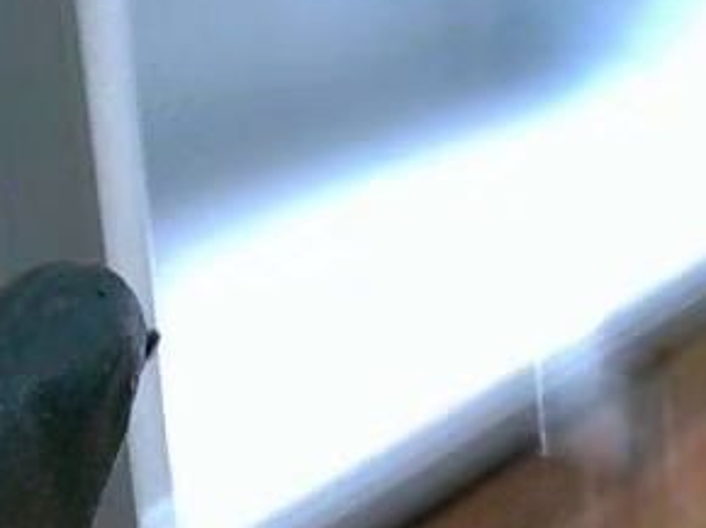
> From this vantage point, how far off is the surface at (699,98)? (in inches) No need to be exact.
17 in
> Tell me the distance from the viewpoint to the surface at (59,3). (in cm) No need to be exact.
17 cm
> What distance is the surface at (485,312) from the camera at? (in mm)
356 mm
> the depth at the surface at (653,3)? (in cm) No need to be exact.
41 cm
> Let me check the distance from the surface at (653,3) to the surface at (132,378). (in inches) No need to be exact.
14 in
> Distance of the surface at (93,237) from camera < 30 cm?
yes
